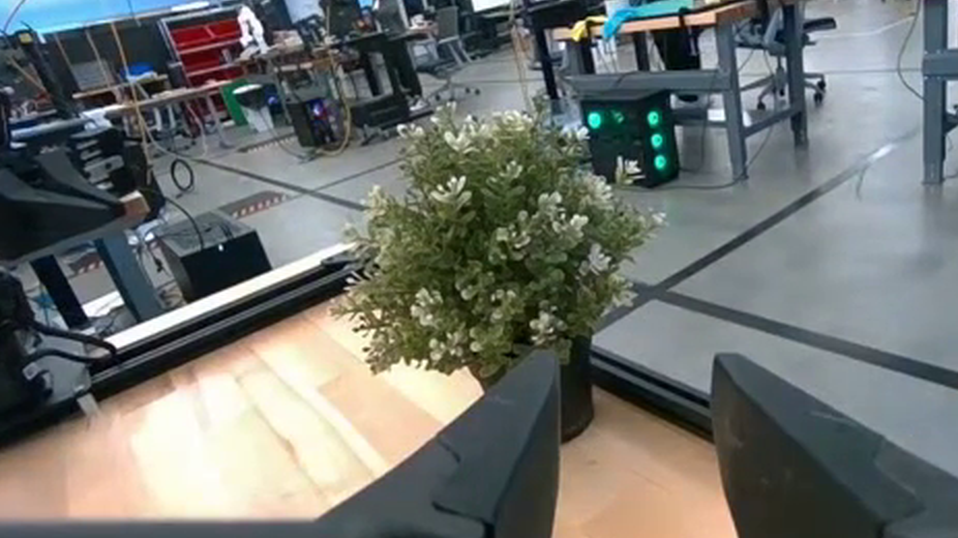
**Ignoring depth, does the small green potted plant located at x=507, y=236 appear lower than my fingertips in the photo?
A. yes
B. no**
B. no

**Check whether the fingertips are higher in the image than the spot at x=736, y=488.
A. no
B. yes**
B. yes

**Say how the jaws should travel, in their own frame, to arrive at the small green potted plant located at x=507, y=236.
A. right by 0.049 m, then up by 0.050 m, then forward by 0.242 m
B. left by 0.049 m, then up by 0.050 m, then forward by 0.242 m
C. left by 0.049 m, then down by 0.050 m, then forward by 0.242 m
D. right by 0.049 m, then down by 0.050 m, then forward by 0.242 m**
C. left by 0.049 m, then down by 0.050 m, then forward by 0.242 m

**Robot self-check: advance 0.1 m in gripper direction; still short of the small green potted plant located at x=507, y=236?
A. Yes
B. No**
A. Yes

